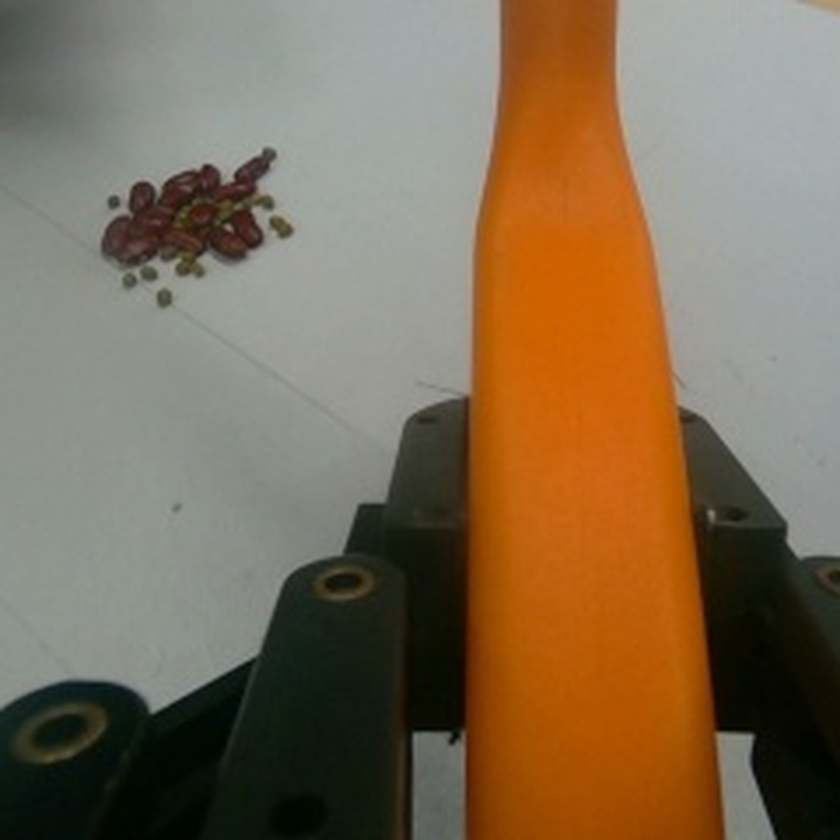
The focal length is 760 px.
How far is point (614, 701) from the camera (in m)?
0.068
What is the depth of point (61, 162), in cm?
28.7
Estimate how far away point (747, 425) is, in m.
0.218
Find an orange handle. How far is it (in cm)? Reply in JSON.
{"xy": [589, 673], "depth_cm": 6.9}
